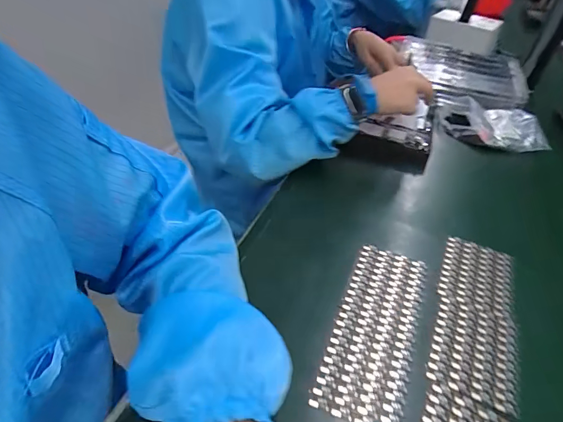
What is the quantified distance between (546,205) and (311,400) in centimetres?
76.3

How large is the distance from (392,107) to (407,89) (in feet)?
0.17

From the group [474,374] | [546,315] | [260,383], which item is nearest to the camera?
[260,383]

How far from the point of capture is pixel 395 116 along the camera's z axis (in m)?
0.66

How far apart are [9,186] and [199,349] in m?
0.14

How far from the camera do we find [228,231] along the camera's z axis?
0.36 meters

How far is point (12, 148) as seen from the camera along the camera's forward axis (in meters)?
0.20

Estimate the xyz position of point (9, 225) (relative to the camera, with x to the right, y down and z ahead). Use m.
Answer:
(-0.142, 0.007, 0.198)

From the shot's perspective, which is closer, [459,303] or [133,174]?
[133,174]

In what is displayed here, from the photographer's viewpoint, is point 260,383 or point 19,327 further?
point 260,383

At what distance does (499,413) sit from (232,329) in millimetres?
243

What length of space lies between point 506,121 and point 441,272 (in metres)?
0.42

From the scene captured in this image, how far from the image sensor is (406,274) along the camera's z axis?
410 millimetres

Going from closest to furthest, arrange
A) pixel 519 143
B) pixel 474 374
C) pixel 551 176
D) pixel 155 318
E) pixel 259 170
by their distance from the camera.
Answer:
pixel 155 318 → pixel 474 374 → pixel 259 170 → pixel 519 143 → pixel 551 176

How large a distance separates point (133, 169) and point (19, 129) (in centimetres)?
9.2

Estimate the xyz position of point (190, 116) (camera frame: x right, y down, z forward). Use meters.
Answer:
(-0.176, -0.184, 0.714)

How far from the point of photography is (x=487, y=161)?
776mm

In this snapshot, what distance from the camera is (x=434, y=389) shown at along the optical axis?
0.31m

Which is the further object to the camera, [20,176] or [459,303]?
[459,303]

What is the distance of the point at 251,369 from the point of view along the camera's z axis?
252 mm

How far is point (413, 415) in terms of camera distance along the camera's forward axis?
297mm

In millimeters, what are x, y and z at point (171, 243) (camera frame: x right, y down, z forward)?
(-91, 27, 307)

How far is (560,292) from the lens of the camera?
1.199ft
